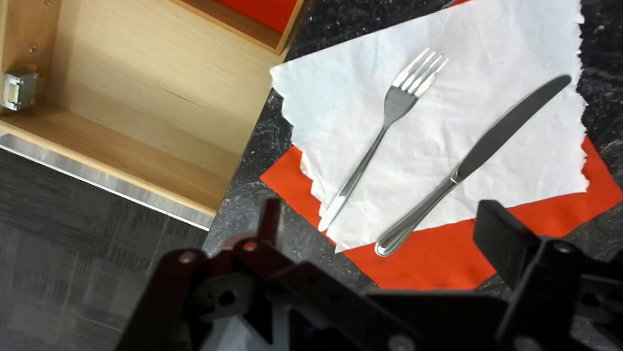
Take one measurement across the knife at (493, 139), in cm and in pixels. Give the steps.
Actual size ~ 22.7 cm
Endpoints: (376, 253), (560, 76)
Apparent size = sqrt((560 - 376)**2 + (253 - 76)**2) = 255 px
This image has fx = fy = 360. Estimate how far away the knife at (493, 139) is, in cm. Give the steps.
Distance from the camera = focal length * actual size / apparent size = 360 * 22.7 / 255 = 32.0 cm
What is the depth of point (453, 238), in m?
0.37
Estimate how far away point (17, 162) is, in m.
1.34
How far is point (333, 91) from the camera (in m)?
0.30
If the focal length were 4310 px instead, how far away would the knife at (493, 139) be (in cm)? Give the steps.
Distance from the camera = focal length * actual size / apparent size = 4310 * 22.7 / 255 = 383.7 cm
